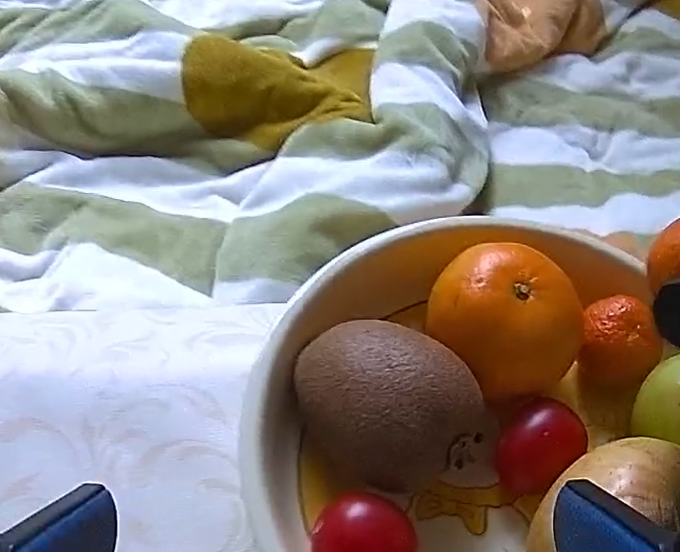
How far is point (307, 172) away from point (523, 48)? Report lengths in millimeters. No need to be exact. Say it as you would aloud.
three hundred fifty millimetres
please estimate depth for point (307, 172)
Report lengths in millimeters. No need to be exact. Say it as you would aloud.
five hundred thirty-two millimetres
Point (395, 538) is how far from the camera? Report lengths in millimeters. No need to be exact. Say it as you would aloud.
two hundred six millimetres
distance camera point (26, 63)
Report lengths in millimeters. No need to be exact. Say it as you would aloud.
six hundred eight millimetres
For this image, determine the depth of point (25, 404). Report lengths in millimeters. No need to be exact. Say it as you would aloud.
two hundred forty-nine millimetres
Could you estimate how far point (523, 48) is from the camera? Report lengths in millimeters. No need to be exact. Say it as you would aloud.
seven hundred forty-eight millimetres
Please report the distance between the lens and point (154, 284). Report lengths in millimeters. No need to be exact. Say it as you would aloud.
four hundred ninety-six millimetres
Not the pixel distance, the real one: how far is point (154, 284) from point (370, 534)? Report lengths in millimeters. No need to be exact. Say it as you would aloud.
three hundred twenty-eight millimetres
